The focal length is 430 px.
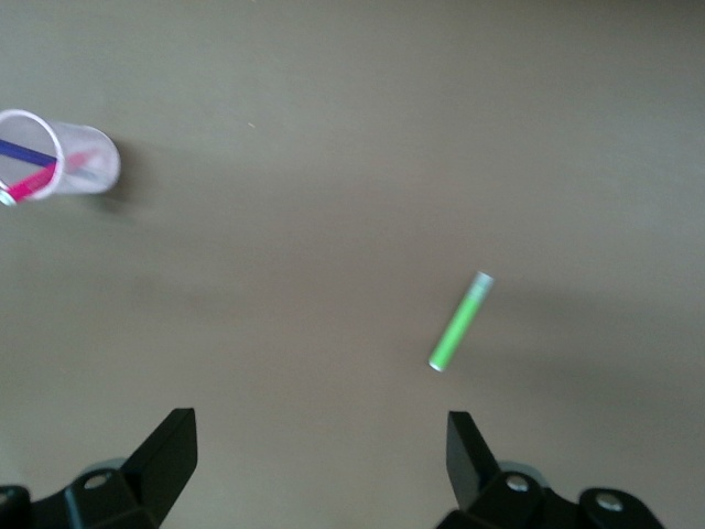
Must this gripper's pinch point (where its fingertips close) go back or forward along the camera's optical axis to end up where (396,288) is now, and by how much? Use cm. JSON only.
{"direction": "forward", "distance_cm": 35.9}

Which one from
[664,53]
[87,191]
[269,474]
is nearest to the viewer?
[664,53]

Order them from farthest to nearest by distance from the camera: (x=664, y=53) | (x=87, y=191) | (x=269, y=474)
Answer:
1. (x=269, y=474)
2. (x=87, y=191)
3. (x=664, y=53)

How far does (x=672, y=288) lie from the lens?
1.588 ft

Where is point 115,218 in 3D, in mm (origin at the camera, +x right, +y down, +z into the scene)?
(-311, -62, 549)

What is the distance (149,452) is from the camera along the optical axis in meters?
0.120

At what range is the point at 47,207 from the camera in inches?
21.93

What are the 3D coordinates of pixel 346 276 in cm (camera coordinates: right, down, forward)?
(-1.1, 1.2, 52.7)

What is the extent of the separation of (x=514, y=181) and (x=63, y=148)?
1.615ft

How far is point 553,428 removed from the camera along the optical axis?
1.750 ft

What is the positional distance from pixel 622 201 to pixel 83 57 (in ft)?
2.154

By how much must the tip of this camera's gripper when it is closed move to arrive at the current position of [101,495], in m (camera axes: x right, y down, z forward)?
(-0.050, -0.005, -0.063)

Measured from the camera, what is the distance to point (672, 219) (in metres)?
0.470

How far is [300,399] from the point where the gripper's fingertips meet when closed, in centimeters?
42.5

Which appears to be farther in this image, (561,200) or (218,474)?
(218,474)

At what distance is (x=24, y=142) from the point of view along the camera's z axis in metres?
0.464

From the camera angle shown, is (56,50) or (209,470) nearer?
(56,50)

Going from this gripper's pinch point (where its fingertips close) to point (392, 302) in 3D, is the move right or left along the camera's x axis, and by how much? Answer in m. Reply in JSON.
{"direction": "right", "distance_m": 0.057}

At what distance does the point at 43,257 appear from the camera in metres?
0.572

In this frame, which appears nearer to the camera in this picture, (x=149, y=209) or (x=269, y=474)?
(x=149, y=209)

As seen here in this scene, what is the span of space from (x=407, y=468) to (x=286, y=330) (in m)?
0.247

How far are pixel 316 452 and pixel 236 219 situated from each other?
0.330 meters

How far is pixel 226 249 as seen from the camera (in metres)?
0.539

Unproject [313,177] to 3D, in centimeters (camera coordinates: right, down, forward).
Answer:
(-5.0, -10.5, 50.8)

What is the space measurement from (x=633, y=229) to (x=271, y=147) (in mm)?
427

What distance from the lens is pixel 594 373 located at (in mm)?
514

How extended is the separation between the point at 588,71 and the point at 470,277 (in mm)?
255
